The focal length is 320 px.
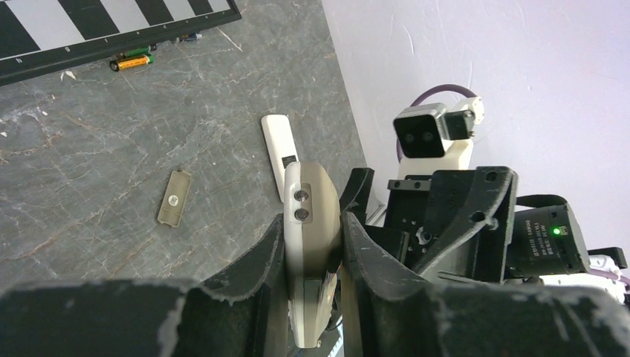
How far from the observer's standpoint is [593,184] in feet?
2.069

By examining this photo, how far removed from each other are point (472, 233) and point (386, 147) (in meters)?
0.621

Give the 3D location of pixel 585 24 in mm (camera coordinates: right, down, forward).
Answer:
(480, -281, 575)

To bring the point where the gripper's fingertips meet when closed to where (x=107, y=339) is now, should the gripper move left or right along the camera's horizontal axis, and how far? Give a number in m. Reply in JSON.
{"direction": "left", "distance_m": 0.020}

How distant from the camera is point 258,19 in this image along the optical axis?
1.688 ft

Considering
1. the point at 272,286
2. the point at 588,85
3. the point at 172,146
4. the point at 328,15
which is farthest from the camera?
the point at 328,15

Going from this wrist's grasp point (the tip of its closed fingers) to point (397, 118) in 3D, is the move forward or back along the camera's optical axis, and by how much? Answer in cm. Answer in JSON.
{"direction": "forward", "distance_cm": 12.7}

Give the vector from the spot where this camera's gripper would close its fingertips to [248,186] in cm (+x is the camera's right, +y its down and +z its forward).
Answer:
(-9.3, -1.0, 27.9)

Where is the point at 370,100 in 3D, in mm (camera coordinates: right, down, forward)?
(123, -194, 785)

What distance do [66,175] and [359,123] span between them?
64.5cm

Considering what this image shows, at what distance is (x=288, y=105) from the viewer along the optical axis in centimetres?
54.4

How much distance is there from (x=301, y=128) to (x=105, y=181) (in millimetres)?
338

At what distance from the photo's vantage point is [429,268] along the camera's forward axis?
6.80 inches

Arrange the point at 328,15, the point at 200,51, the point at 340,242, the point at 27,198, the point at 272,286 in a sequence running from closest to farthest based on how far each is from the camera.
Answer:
the point at 272,286 → the point at 340,242 → the point at 27,198 → the point at 200,51 → the point at 328,15

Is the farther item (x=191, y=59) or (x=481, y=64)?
(x=481, y=64)

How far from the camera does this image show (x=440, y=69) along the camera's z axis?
701 millimetres

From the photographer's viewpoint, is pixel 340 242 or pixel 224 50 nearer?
pixel 340 242

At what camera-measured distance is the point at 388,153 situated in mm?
797

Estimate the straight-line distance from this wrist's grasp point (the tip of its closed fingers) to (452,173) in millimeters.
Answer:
141

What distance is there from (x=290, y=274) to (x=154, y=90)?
30.4 centimetres

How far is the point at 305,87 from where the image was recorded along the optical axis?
605 millimetres

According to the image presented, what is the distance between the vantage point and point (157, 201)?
0.316 m

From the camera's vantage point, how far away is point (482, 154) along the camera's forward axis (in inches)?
27.81

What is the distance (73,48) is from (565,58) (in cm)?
75.7

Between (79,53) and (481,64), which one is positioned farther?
(481,64)

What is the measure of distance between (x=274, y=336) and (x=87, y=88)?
0.298 m

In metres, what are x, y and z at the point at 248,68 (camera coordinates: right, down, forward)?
(-0.105, -0.163, 0.471)
